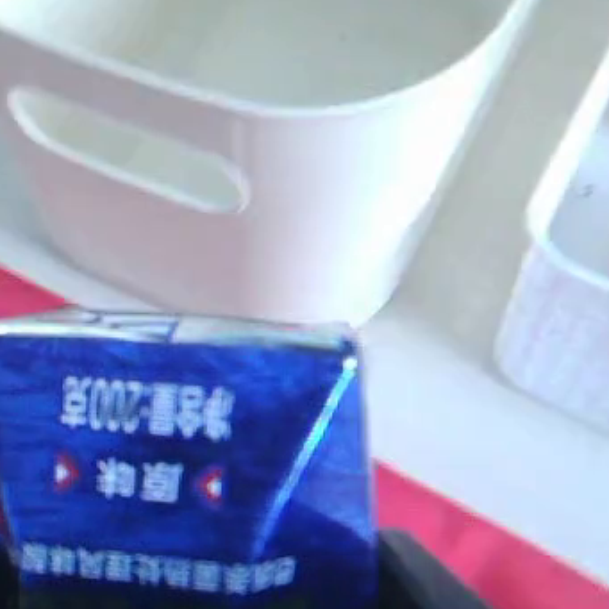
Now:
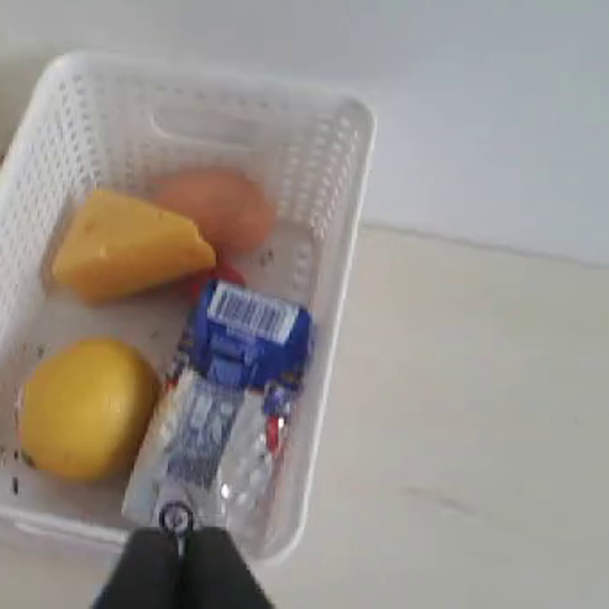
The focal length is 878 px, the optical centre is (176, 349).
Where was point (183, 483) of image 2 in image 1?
out of view
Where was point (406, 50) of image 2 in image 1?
out of view
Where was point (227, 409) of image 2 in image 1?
out of view
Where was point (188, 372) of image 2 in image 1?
out of view
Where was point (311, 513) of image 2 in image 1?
out of view
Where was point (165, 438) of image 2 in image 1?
out of view
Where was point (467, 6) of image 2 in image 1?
out of view
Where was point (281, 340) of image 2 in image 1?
out of view
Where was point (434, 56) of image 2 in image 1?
out of view
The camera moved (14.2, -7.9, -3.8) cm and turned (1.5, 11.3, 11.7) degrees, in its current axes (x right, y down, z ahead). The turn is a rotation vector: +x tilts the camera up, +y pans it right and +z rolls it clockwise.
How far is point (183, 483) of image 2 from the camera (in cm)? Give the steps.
Same point in image 1: out of view, so can't triangulate
Depth by eye: about 33.0 cm
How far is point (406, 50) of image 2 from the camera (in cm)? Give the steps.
Same point in image 1: out of view, so can't triangulate
Depth by eye: about 34.8 cm
